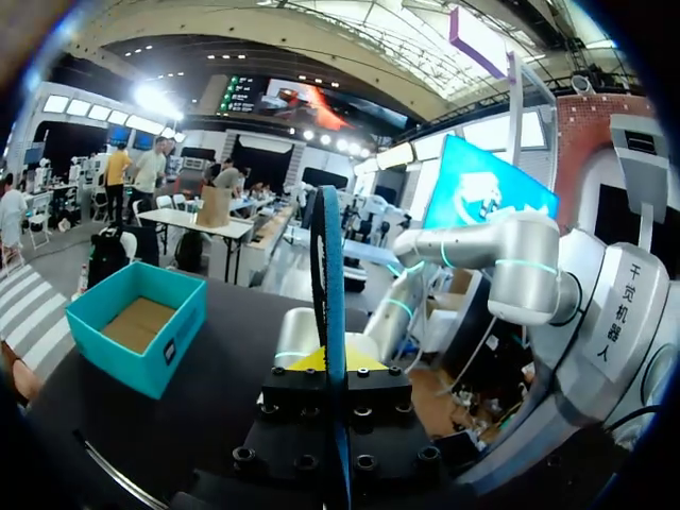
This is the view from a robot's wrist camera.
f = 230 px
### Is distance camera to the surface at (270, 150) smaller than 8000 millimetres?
Yes.

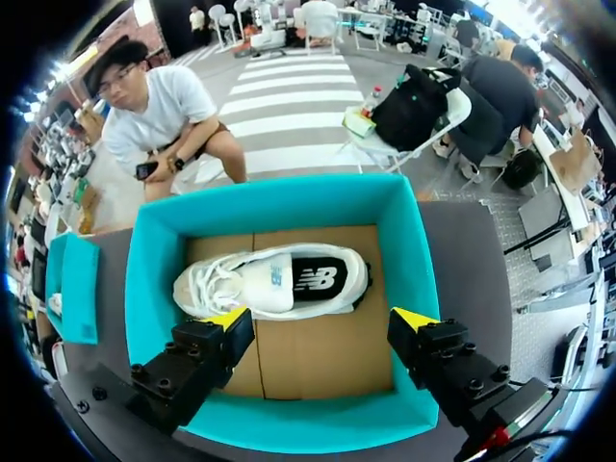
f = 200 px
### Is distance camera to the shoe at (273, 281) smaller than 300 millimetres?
Yes.

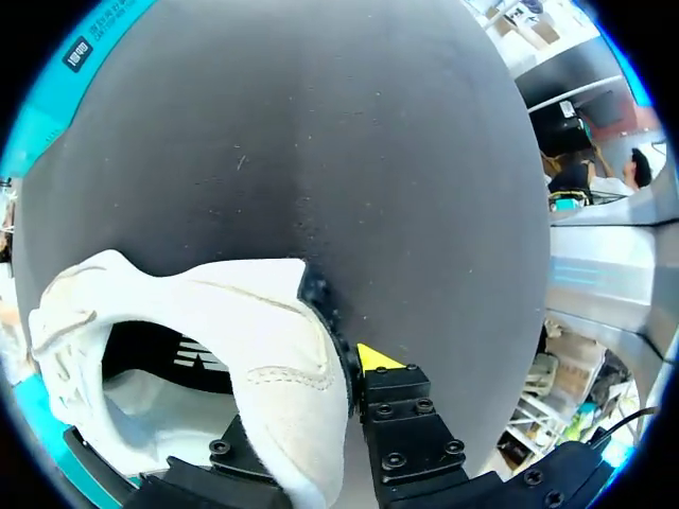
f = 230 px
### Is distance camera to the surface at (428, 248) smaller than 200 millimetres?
Yes.

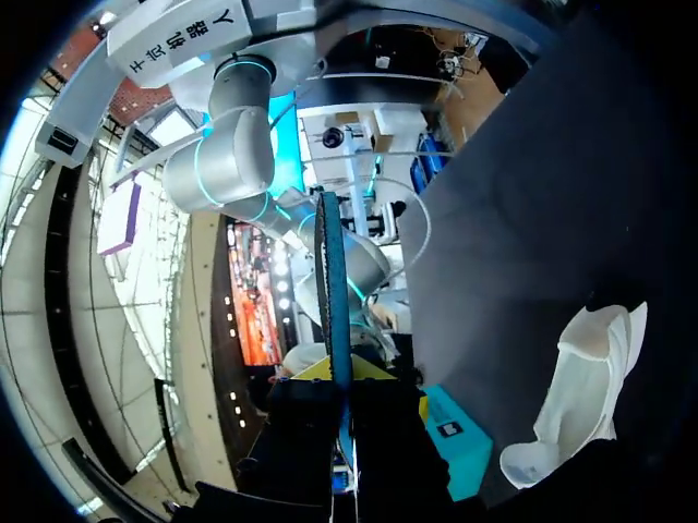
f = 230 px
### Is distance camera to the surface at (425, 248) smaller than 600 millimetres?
No.

